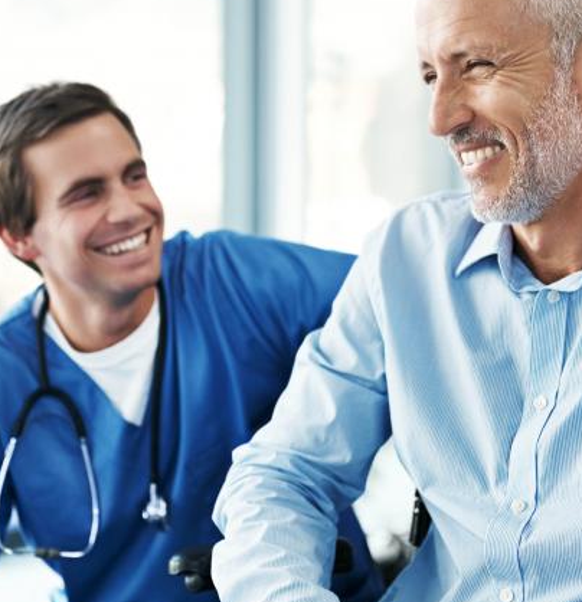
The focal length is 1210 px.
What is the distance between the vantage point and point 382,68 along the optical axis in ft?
11.9

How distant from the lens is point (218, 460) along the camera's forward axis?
5.24ft

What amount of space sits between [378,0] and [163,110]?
1.07 metres

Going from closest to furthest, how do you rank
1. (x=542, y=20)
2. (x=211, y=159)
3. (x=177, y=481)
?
(x=542, y=20)
(x=177, y=481)
(x=211, y=159)

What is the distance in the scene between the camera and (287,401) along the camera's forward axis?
55.3 inches

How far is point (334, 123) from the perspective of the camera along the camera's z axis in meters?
3.38

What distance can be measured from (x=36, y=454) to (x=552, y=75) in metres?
0.81

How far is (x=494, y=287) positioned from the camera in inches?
51.6

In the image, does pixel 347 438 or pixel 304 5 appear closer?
pixel 347 438

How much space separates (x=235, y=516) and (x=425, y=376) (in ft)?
0.83

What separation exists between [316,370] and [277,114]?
1809 mm

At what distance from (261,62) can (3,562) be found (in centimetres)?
142

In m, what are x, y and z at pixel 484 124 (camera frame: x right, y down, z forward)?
(0.20, -0.18, 1.28)

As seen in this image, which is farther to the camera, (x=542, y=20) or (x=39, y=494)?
(x=39, y=494)

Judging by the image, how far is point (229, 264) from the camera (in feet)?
5.60

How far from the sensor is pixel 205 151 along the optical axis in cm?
298

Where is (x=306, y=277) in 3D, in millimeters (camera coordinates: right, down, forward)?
(21, -33, 1687)

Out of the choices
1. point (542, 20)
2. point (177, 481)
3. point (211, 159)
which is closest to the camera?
point (542, 20)

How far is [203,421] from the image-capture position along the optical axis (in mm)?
1590

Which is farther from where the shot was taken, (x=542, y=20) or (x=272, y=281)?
(x=272, y=281)

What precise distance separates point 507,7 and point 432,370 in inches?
15.2

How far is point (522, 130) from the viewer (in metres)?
1.26

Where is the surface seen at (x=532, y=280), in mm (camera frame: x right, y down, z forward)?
(258, -22, 1303)
